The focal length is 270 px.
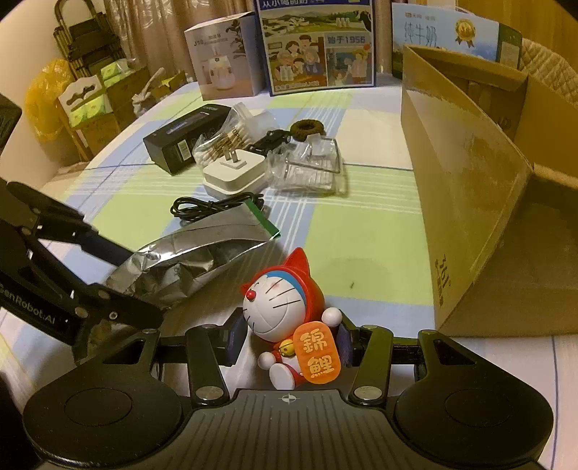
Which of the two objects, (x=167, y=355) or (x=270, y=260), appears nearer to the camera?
(x=167, y=355)

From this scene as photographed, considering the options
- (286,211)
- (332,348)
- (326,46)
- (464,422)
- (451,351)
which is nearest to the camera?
(464,422)

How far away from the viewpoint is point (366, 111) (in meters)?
0.390

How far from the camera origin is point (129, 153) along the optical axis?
0.420m

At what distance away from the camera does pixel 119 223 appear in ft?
0.935

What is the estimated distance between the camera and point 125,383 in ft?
0.177

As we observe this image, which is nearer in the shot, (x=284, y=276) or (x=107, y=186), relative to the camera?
(x=284, y=276)

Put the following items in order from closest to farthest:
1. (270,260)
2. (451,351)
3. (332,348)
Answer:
1. (451,351)
2. (332,348)
3. (270,260)

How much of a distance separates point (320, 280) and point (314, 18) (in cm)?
46.9

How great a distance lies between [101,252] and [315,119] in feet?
1.027

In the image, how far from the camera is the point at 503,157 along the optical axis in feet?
0.253

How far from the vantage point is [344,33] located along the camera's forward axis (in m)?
0.379

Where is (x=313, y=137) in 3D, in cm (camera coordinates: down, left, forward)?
(-12.6, -2.9, 28.3)

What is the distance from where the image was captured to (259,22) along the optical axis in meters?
0.356

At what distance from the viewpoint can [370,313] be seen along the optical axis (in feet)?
0.579

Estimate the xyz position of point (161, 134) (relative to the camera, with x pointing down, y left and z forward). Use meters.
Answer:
(-0.167, 0.180, 0.334)

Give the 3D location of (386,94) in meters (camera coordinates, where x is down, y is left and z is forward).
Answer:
(-0.301, -0.192, 0.437)

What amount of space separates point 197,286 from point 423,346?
5.43 inches

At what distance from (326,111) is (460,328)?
15.04 inches

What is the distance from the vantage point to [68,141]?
106.3 cm

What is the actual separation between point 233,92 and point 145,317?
0.513m

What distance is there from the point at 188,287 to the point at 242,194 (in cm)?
12.6

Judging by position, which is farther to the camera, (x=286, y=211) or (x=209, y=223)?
(x=286, y=211)
